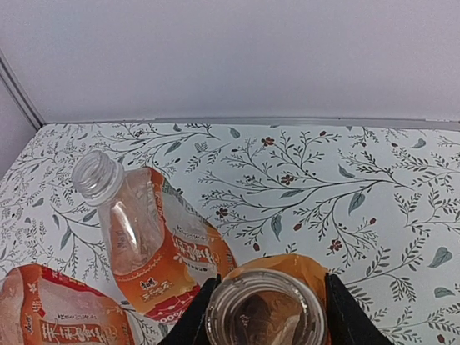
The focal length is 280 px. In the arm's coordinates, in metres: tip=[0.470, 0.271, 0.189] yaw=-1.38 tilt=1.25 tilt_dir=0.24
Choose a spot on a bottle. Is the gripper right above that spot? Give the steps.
Bottle: at (163, 248)
Where the gripper would land: (271, 288)
Offset right in the image ≈ -0.069 m
Offset up in the image ≈ 0.037 m
Image right, in the arm's axes = (cos(yaw), sin(yaw)) = (cos(-1.38), sin(-1.38)) = (0.190, -0.982)
Image up, in the arm's axes = (-sin(yaw), cos(yaw)) = (0.982, 0.190)
Move = offset right × image right + offset up × image up = -0.069 × (0.190, -0.982) + 0.037 × (0.982, 0.190) = (0.023, 0.075) m
Goal = tip + move = (0.470, 0.271) + (0.023, 0.075) = (0.493, 0.346) m
Length of the move = √(0.023² + 0.075²) = 0.078 m
Lined up (within 0.02 m)? 0.078 ≥ 0.02, so no
